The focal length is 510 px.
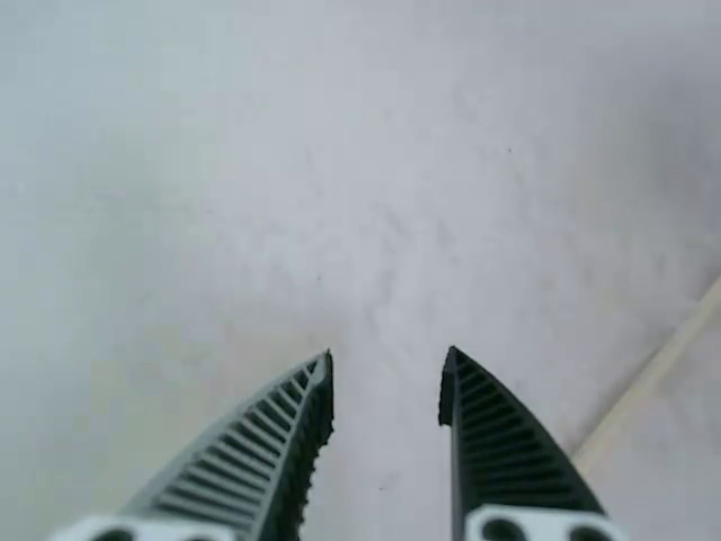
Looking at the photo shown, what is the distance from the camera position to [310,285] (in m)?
0.192

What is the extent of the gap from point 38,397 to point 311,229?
0.412ft

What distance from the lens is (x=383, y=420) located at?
177 mm

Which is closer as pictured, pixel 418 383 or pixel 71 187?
pixel 418 383

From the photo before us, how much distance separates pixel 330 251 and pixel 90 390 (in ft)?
0.351

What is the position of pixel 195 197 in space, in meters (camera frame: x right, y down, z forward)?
(-0.068, -0.030, 0.209)

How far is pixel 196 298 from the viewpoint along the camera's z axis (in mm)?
199

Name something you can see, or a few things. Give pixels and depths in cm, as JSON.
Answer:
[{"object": "single chopstick", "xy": [648, 389], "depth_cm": 16.5}]

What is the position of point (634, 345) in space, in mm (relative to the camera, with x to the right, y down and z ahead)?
(91, 24, 169)

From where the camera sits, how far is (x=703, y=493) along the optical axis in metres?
0.156

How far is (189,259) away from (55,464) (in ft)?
0.300

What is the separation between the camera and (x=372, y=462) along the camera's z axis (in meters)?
0.174

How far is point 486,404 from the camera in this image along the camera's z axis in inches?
4.28

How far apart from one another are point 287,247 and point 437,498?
104 millimetres

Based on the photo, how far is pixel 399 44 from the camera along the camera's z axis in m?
0.209

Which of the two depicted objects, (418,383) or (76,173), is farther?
(76,173)

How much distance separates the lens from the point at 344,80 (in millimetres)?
209
